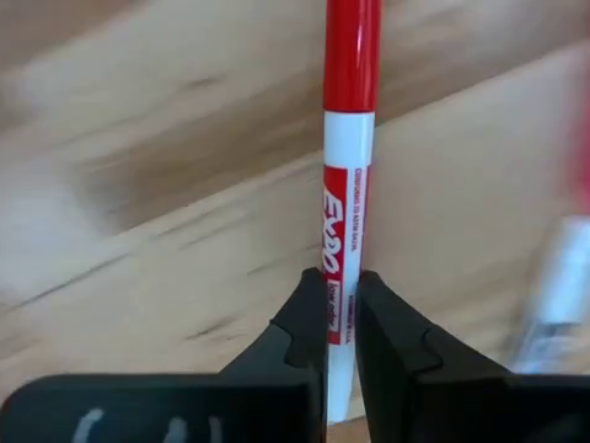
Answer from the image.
[INFO] the red cap at pixel 352,74 distance from viewpoint: 7.8 cm.
[INFO] camera range to the point at 123,89: 9.2 cm.
[INFO] deeper of the point at 409,20 and the point at 87,405: The point at 409,20.
[INFO] far object the red-capped white marker at pixel 346,234 vs the point at 32,279: The point at 32,279.
